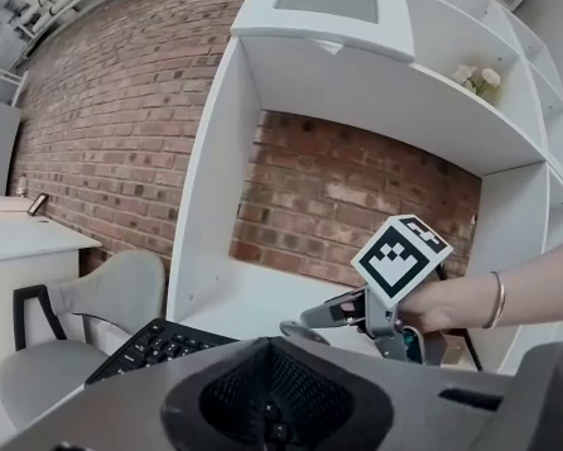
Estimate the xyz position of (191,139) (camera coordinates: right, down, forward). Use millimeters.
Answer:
(-295, -293, 576)

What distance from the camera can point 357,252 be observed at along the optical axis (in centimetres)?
54.6

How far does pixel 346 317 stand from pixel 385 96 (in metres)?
0.41

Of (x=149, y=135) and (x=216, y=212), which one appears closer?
(x=216, y=212)

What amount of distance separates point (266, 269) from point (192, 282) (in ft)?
0.69

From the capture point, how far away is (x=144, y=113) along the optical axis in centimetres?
58.9

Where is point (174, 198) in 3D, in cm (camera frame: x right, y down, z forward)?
(-35.2, -9.4, 57.9)

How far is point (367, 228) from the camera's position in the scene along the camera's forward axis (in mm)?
544

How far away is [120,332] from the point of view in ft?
1.87

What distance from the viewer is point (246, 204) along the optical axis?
56.5cm

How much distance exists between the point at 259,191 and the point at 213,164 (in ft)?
0.86

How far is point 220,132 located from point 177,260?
0.727 feet

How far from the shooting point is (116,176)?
0.60m

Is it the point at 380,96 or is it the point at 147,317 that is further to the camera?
the point at 147,317

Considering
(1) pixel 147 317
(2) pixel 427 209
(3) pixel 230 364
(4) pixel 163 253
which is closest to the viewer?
(3) pixel 230 364

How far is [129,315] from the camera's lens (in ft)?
1.45

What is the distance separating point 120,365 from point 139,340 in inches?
1.74

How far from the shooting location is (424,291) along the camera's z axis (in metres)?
0.17

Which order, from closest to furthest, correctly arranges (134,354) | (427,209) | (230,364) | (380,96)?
(230,364) < (134,354) < (380,96) < (427,209)

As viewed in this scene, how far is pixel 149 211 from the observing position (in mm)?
585

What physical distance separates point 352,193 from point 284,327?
0.41m

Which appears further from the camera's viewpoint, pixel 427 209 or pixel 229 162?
pixel 427 209

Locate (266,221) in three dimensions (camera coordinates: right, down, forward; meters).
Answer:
(-0.043, -0.012, 0.562)
